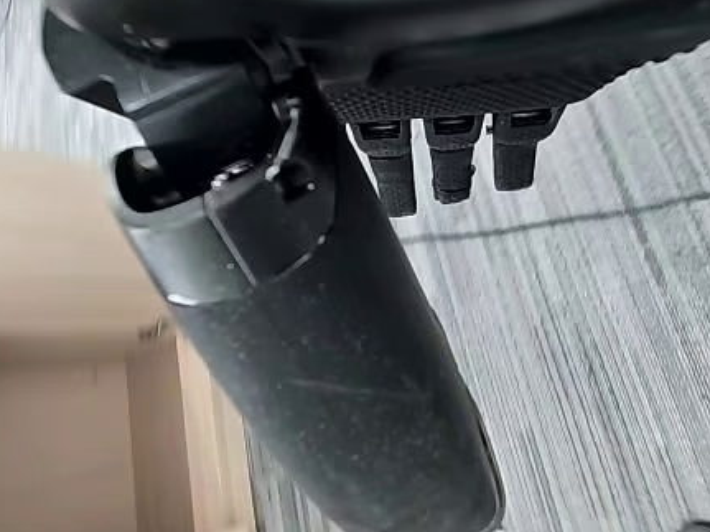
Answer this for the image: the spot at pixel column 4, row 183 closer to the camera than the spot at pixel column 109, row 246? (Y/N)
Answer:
Y.
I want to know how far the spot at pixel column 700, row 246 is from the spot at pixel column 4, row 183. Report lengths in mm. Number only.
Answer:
731
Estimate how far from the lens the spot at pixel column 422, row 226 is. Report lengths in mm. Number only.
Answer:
751
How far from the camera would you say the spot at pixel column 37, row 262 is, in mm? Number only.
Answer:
675
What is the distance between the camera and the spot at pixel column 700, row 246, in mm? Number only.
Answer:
501
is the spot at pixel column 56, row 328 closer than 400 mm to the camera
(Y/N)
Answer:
N.
